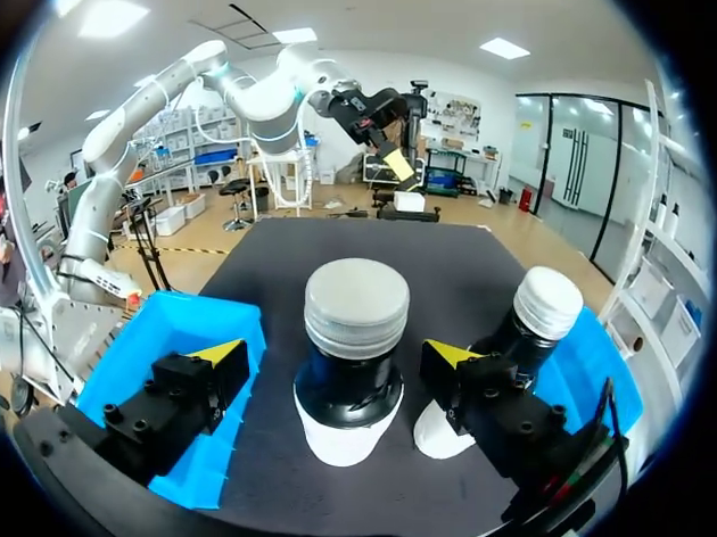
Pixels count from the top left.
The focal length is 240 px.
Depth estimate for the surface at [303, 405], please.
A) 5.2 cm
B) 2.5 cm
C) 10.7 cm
C

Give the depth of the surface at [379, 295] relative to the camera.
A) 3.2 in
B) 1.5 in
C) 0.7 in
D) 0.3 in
A

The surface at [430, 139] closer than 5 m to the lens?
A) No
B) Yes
B

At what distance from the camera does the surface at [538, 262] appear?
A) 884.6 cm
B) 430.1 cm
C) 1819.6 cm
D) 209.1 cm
D

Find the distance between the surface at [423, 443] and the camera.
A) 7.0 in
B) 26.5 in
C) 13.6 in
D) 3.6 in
A

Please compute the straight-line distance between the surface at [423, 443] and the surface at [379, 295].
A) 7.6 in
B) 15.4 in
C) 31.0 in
A

